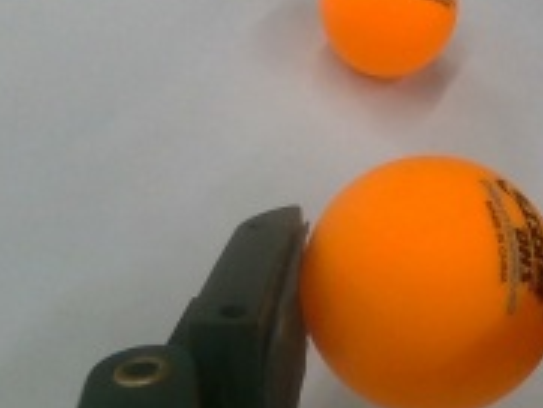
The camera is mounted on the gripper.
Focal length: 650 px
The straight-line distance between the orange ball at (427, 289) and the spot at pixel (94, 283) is one hundred five millimetres.
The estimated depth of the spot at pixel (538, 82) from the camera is two hundred six millimetres.
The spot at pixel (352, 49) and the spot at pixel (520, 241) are one hundred twenty-one millimetres apart.
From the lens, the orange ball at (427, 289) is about seventy-two millimetres away.
